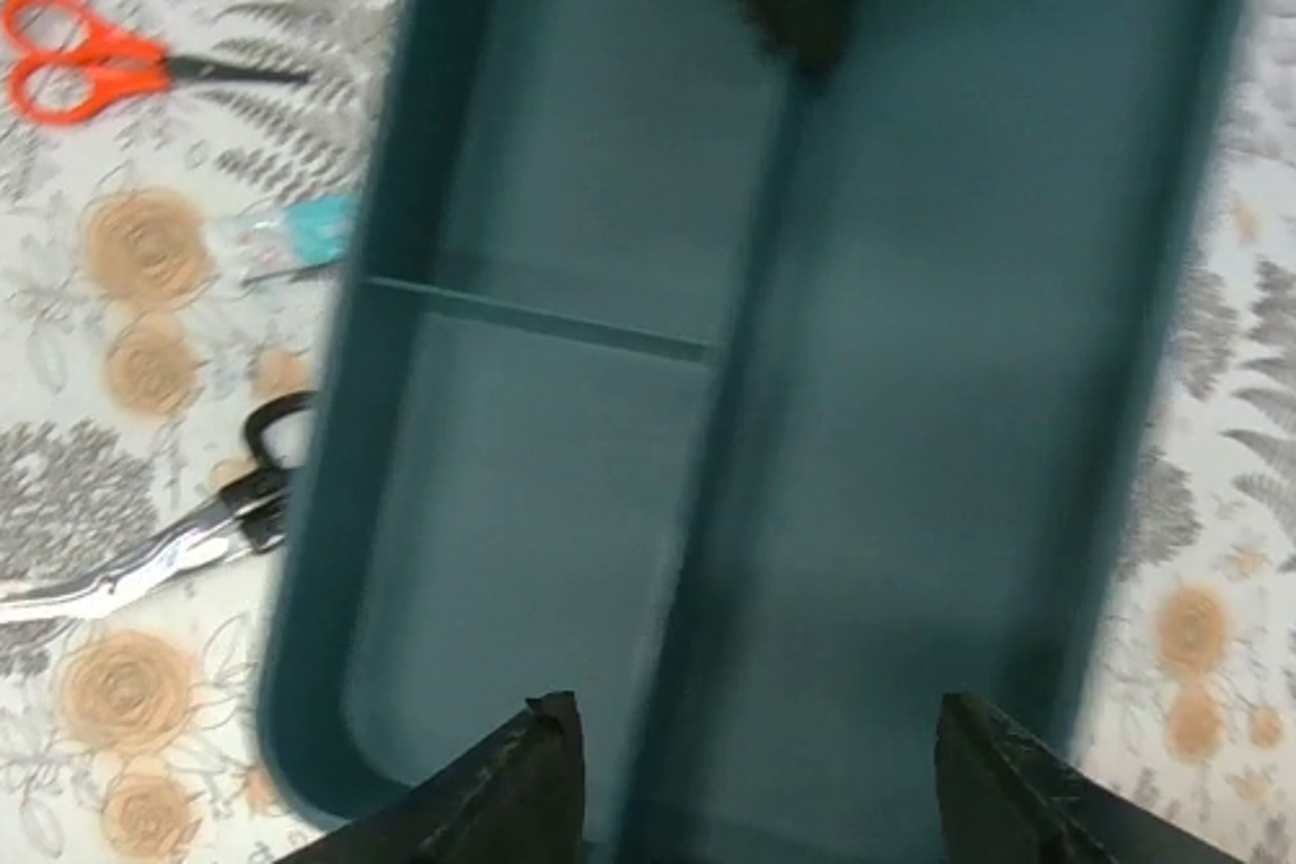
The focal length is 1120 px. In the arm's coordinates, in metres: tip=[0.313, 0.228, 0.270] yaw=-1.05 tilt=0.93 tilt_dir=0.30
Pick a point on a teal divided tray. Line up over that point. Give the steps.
Teal divided tray: at (748, 334)
Going straight down, the gripper lands at: (646, 682)
Offset right in the image ≈ 0.020 m
Offset up in the image ≈ 0.071 m
Image right, in the arm's axes = (cos(yaw), sin(yaw)) = (cos(-1.05), sin(-1.05)) = (0.498, -0.867)
Image up, in the arm's axes = (-sin(yaw), cos(yaw)) = (0.867, 0.498)
Move = offset right * image right + offset up * image up = 0.020 * (0.498, -0.867) + 0.071 * (0.867, 0.498) = (0.072, 0.018) m
Goal = tip + move = (0.313, 0.228) + (0.072, 0.018) = (0.385, 0.246) m
Length of the move = sqrt(0.072^2 + 0.018^2) = 0.074 m
Lined up before moving (within 0.02 m)? 0.074 >= 0.02, so no
